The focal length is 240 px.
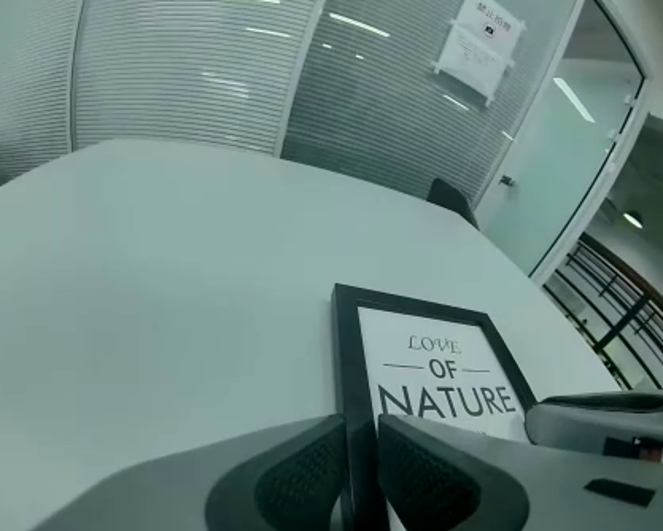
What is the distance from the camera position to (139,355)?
0.378ft

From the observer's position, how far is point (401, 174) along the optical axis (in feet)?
3.89

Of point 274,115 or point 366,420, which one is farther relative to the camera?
point 274,115

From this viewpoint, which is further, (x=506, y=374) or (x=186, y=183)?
(x=186, y=183)

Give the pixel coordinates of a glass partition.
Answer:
(244,43)

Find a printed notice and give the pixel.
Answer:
(480, 34)

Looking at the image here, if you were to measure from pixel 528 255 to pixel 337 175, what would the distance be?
2.02 metres

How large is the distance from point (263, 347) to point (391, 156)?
1.20m

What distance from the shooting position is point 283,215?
1.028 ft

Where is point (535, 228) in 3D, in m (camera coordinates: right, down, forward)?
(1.723, -0.384, 1.660)

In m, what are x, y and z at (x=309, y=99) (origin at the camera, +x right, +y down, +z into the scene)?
(-0.108, -0.726, 0.972)

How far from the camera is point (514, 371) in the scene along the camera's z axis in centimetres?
13.9

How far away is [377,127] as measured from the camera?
105.8 cm

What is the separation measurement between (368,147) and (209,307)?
3.764 ft

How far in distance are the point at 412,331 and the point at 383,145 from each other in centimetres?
115.6

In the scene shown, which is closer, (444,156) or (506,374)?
(506,374)

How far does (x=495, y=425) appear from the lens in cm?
11.1

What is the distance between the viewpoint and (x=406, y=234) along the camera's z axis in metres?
0.38

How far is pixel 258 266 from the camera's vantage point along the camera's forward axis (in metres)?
0.21
